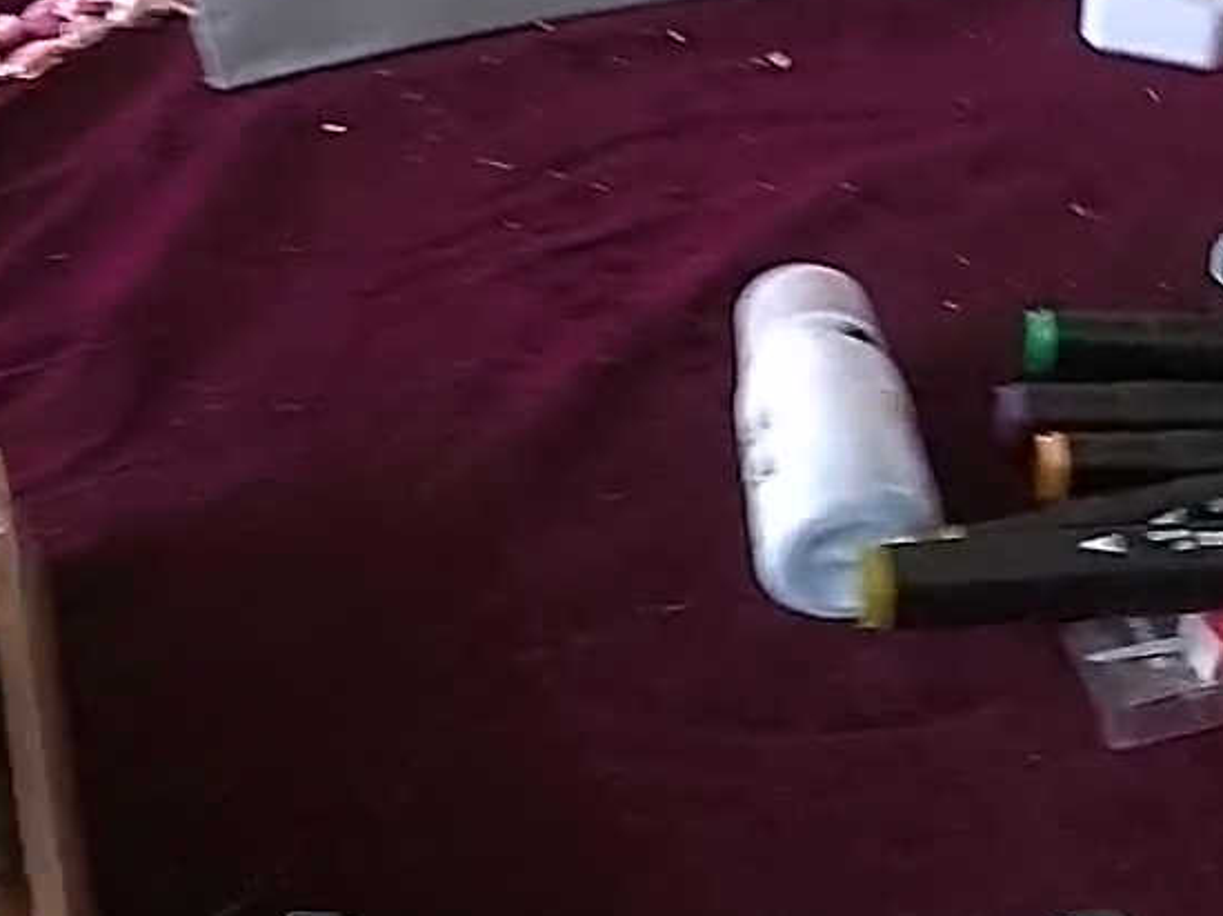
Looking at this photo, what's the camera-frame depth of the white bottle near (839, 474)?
Roughly 9.6 inches.
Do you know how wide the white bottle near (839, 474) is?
Roughly 1.3 inches.
